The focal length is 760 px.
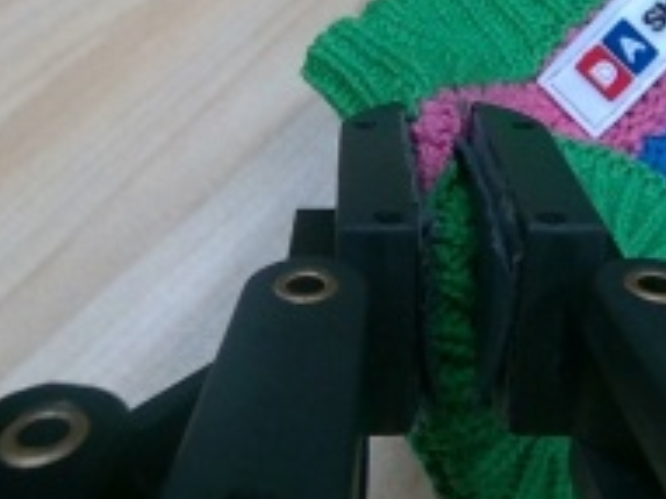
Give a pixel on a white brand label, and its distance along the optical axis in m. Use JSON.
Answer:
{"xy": [639, 33], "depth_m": 0.116}

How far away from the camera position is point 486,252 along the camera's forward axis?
0.295 feet

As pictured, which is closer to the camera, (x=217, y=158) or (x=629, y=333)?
(x=629, y=333)

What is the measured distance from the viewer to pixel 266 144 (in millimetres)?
157

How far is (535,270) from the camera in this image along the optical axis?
0.256 feet

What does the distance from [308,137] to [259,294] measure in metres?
0.087

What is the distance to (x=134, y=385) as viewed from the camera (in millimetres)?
138

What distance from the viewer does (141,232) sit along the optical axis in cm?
15.1

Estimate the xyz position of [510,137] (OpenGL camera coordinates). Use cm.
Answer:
(2.3, 1.4, -9.4)

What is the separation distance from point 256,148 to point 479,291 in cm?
7.6

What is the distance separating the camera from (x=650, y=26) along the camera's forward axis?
0.116 m

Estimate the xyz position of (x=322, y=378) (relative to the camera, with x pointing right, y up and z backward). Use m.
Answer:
(-0.001, -0.011, -0.064)

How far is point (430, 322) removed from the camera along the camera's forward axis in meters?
0.095

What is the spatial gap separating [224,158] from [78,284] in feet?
0.121

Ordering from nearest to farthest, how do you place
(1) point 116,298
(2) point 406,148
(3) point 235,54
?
(2) point 406,148 < (1) point 116,298 < (3) point 235,54

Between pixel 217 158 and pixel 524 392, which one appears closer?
pixel 524 392

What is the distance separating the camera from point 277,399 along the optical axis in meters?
0.063

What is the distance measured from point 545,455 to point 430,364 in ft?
0.061
